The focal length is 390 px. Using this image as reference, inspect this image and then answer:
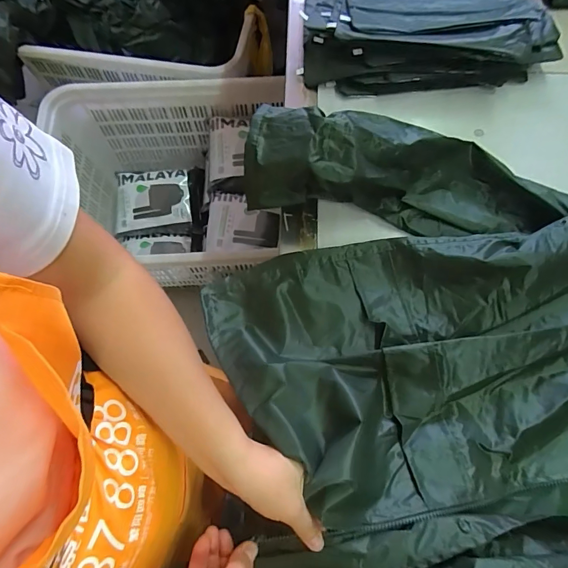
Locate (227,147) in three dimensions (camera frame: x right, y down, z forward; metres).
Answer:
(-0.175, -0.422, 1.202)

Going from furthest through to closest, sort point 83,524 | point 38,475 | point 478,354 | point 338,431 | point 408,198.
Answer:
point 408,198 → point 478,354 → point 338,431 → point 83,524 → point 38,475

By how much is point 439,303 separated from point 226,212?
0.785m

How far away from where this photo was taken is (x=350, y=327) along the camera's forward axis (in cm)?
46.0

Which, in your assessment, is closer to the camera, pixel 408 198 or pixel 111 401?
pixel 111 401

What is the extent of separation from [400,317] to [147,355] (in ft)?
0.961

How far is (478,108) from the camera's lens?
58.8cm

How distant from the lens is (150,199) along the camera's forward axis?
4.220 feet

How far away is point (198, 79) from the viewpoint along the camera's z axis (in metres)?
1.146

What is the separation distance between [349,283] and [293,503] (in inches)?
10.01

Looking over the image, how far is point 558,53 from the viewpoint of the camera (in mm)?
586

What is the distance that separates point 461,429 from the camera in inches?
16.50

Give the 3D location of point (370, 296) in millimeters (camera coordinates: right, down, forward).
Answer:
(106, 15, 473)

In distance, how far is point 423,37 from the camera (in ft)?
1.809

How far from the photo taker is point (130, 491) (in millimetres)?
298

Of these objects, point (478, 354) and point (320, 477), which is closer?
point (320, 477)

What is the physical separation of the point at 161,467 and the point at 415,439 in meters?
0.258

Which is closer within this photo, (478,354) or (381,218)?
(478,354)

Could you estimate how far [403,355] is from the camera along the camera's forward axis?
1.407 feet

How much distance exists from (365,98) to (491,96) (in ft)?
0.629

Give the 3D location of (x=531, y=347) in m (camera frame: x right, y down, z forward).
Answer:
(0.273, 0.070, 0.428)

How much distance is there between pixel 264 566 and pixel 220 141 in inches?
43.81

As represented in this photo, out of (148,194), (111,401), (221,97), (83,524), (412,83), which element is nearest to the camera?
(83,524)
